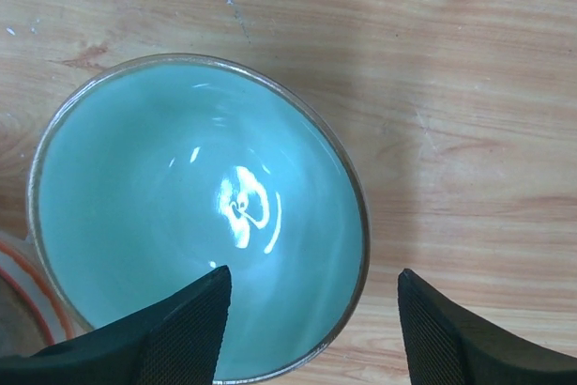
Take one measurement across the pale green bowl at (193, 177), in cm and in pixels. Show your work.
Actual span ≈ 11.7 cm
Edges: (41, 143), (363, 282)
Span in pixels = √((363 − 41)² + (282 − 143)²) = 351 px
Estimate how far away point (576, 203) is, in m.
0.190
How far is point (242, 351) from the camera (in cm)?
15.7
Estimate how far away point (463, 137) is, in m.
0.184
